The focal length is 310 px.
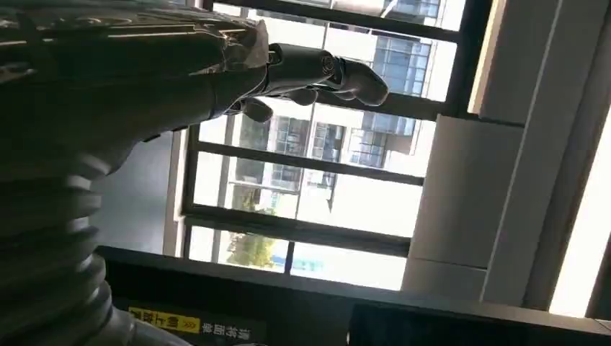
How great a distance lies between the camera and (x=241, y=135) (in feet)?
6.916

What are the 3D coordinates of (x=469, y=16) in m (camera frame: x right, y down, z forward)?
(0.958, -0.987, 1.884)

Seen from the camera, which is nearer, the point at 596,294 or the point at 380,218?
the point at 596,294

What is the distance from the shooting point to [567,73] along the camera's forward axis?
1.661 m

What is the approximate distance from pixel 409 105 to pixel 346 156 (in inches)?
20.27

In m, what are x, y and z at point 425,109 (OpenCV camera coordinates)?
(0.714, -0.431, 1.967)

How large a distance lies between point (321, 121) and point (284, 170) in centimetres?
41.2

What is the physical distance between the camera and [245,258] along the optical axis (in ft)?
7.176

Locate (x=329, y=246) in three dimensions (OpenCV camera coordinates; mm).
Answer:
(109, 456, 2065)

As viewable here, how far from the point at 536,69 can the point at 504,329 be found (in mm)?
1951

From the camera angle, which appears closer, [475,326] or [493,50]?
[475,326]

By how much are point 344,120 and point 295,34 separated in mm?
651

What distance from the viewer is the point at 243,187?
2150 mm

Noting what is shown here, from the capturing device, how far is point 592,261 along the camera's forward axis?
3.751 ft

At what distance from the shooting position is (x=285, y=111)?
2.066 metres

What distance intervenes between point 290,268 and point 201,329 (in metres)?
1.815

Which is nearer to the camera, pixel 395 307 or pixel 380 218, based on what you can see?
pixel 395 307

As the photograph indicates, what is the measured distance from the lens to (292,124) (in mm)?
2079

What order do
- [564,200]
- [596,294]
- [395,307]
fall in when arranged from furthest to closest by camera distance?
1. [564,200]
2. [596,294]
3. [395,307]

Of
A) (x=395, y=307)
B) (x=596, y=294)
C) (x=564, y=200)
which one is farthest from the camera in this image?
(x=564, y=200)

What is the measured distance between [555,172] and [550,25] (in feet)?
2.757

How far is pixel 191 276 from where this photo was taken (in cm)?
37.1

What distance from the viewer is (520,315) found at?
1.234ft
